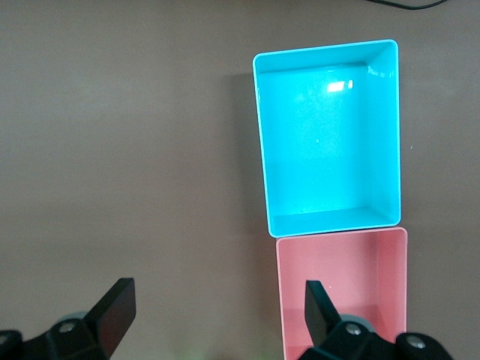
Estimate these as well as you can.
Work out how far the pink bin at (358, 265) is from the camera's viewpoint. It's 25.1 inches away.
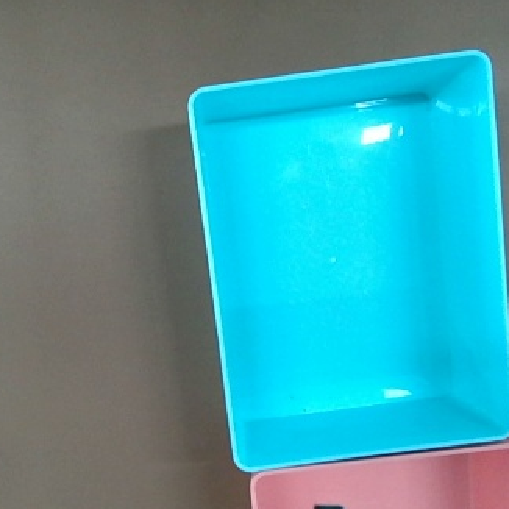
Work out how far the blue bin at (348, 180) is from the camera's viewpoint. It's 22.8 inches away.
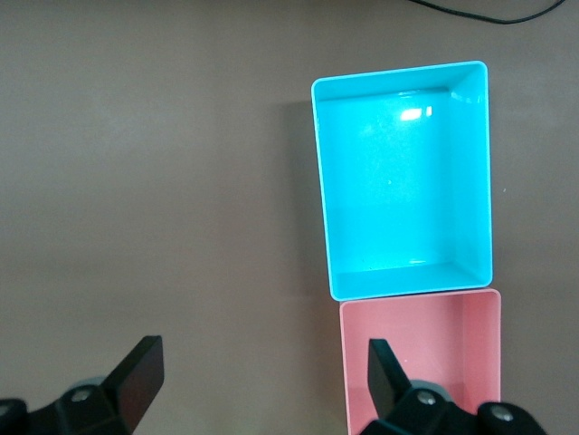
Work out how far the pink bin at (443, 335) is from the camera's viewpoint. It's 24.7 inches away.
